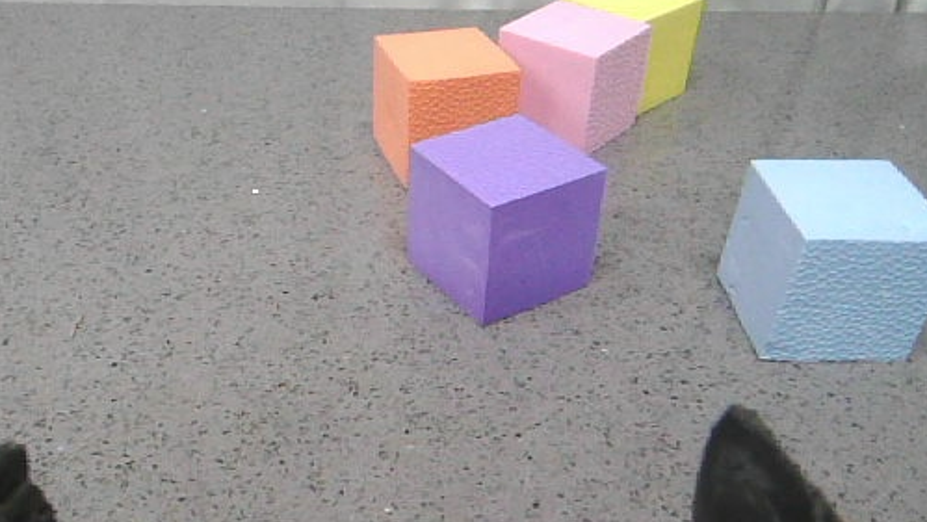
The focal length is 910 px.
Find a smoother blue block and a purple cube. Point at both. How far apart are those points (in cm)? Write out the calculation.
Smoother blue block: at (838, 255), depth ≈ 33.9 cm
Purple cube: at (504, 203), depth ≈ 35.2 cm
Gap in the image plane ≈ 12.4 cm
Depth gap = 35.2 − 33.9 = 1.3 cm
Distance = √(gap in the image plane² + depth gap²) = √(12.4² + 1.3²) = 12.5 cm
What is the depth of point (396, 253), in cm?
43.0
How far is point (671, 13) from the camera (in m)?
0.523
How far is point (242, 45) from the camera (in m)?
0.633
